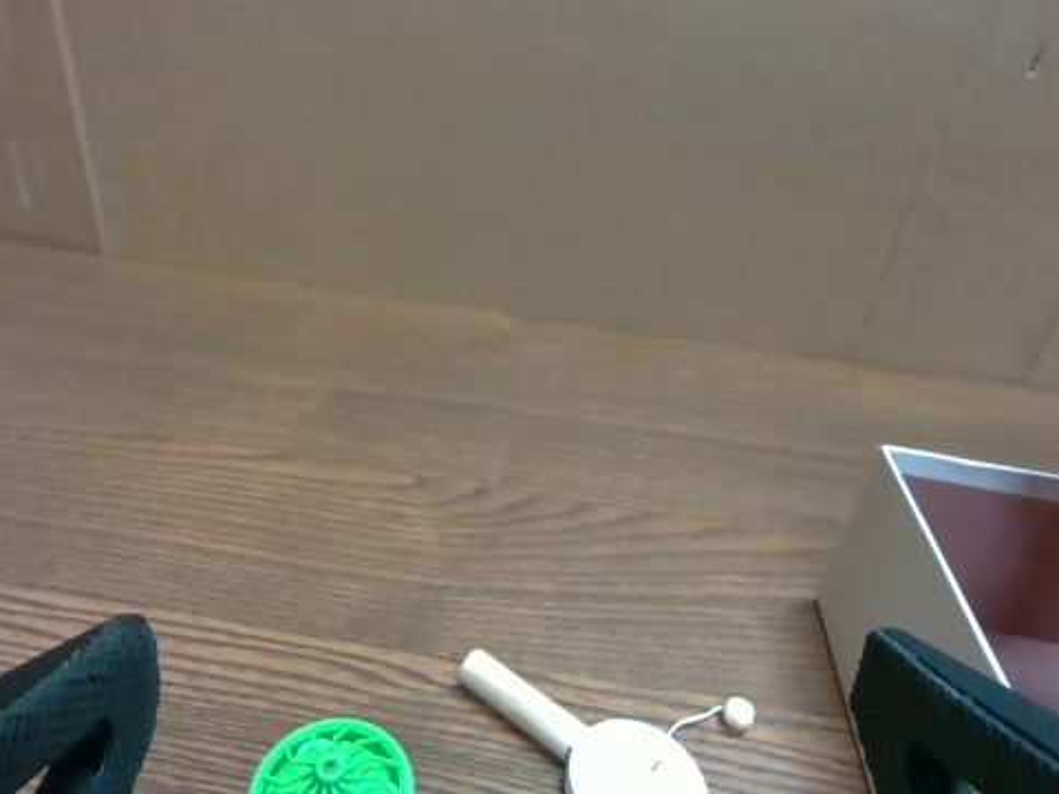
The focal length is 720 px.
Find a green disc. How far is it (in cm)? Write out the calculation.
Pixel: (340, 757)
Edge pixels: (268, 756), (404, 756)
Size in pixels = 404 − 268 = 136 px
Actual size ≈ 4.4 cm
Distance from the camera = focal length × actual size ÷ size in pixels = 720 × 4.4 ÷ 136 = 23.3 cm
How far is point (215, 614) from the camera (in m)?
0.307
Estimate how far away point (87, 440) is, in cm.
40.4
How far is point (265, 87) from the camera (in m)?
0.549
